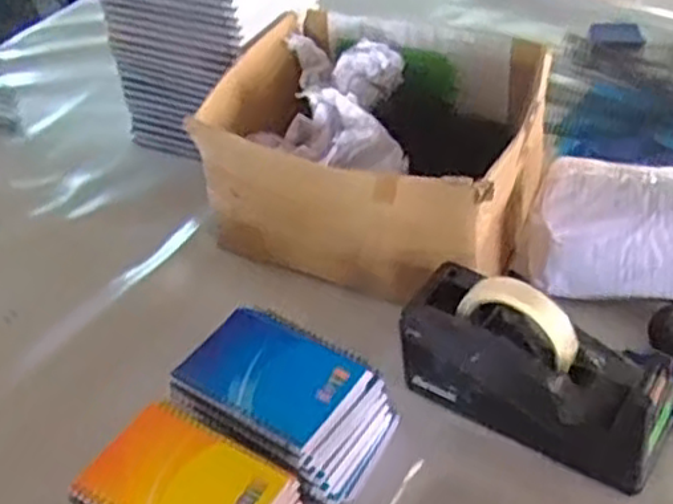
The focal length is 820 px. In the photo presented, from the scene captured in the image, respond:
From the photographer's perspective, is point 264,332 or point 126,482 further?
point 264,332

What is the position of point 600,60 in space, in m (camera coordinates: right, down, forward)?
(0.325, -0.236, 0.983)

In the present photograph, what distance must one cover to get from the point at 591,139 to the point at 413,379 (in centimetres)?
38.8

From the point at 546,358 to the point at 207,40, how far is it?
473mm

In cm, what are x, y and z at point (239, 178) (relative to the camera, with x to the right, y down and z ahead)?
(-8.5, -6.6, 72.9)

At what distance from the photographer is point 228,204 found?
0.765 metres

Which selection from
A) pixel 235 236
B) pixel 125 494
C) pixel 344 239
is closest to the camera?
pixel 125 494

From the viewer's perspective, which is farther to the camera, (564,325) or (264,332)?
(264,332)

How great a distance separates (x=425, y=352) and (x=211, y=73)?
0.405 meters

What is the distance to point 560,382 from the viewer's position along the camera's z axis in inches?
23.26

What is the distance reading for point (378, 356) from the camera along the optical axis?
0.804 metres

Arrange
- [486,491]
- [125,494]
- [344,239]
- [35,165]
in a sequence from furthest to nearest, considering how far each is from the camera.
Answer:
[35,165] → [344,239] → [486,491] → [125,494]

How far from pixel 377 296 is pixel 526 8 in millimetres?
588

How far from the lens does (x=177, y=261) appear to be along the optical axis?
2.785 feet

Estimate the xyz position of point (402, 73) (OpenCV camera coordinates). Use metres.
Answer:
(0.068, -0.181, 0.819)

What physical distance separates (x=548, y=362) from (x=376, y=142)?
0.251 meters

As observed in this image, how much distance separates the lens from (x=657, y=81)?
3.061ft

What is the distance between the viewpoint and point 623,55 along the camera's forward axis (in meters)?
0.987

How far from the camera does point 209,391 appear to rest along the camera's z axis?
2.026 feet

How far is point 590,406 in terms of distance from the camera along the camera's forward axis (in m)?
0.578

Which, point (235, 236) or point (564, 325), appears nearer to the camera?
point (564, 325)

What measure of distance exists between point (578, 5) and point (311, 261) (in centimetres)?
60.9

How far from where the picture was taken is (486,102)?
2.679 feet
